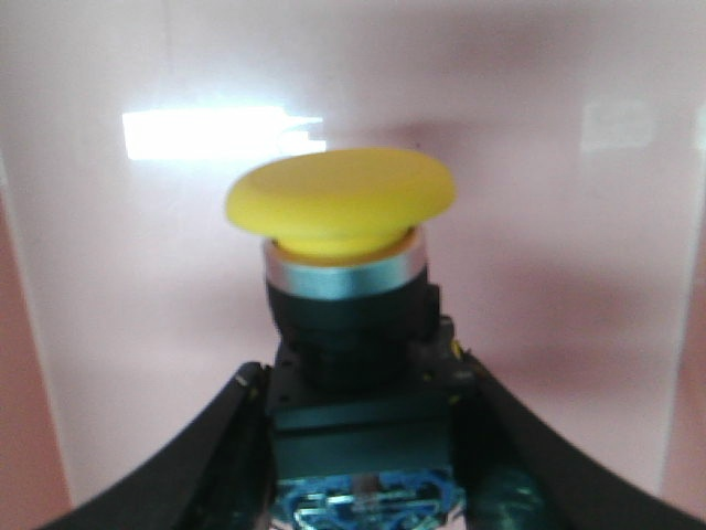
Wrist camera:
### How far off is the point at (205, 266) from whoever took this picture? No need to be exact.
0.18 m

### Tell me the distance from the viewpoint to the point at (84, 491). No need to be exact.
0.20 m

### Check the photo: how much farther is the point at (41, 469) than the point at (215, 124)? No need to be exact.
0.03 m

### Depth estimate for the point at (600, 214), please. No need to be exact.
0.17 m

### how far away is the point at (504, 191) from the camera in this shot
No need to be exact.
0.17 m

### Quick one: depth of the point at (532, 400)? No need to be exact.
0.19 m

